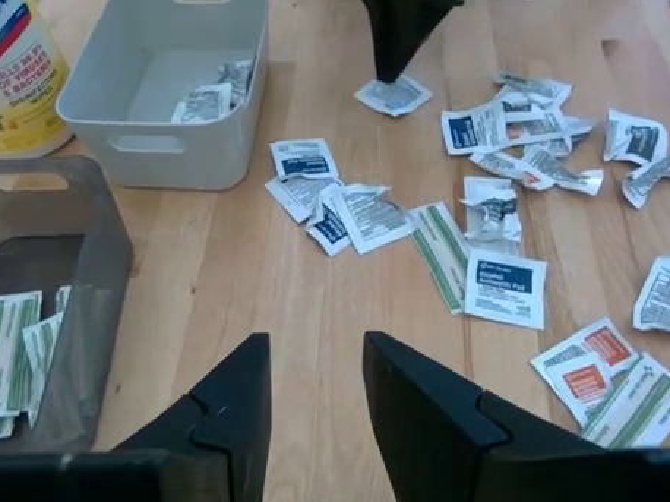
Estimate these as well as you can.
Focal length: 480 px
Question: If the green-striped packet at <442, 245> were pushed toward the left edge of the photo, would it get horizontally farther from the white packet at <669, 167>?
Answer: yes

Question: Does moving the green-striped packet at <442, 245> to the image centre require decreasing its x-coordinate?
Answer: yes

